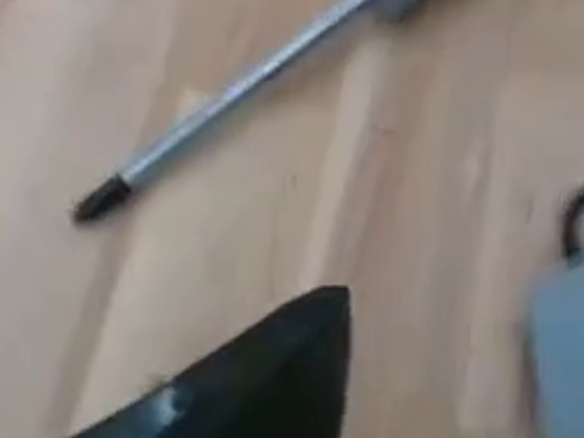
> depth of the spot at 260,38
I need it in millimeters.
227 millimeters
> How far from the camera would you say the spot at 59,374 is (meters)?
0.193 meters
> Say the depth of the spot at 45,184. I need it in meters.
0.217 meters
